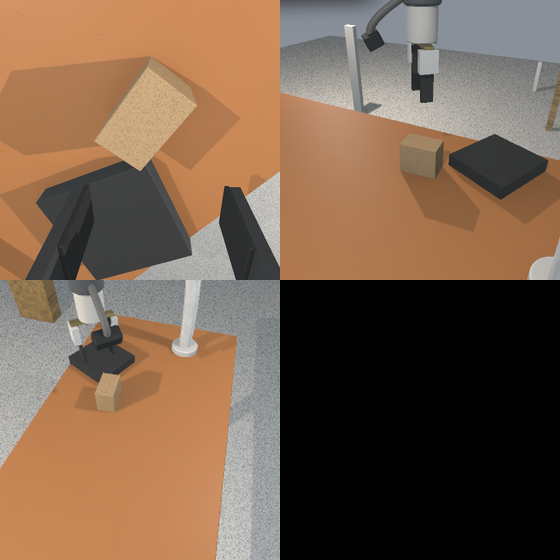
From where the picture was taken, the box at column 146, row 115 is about 8.3 in away.
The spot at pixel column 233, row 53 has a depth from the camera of 9.8 in.
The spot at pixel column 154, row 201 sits 11.8 in from the camera.
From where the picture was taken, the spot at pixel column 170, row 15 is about 9.4 in away.
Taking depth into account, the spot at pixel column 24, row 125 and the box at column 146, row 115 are 6.7 in apart.
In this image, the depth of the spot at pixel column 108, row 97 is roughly 11.0 in.
